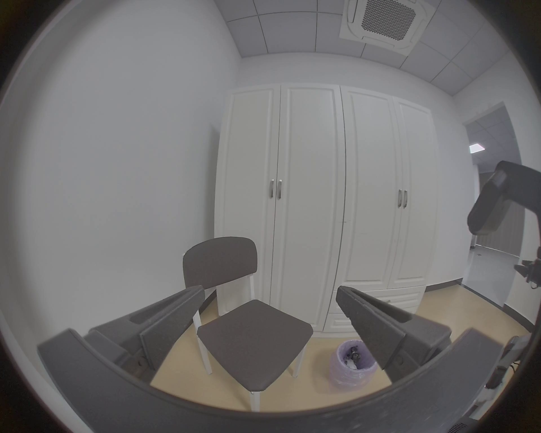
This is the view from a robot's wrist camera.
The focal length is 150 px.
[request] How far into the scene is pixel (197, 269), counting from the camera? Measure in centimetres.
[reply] 50.8 centimetres
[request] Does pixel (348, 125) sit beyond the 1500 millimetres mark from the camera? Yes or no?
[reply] no
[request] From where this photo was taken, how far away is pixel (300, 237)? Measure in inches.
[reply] 33.0 inches
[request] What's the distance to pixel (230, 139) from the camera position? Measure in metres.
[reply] 0.866 metres
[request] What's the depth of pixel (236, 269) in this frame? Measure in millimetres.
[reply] 654 millimetres
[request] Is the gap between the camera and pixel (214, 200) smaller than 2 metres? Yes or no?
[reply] yes
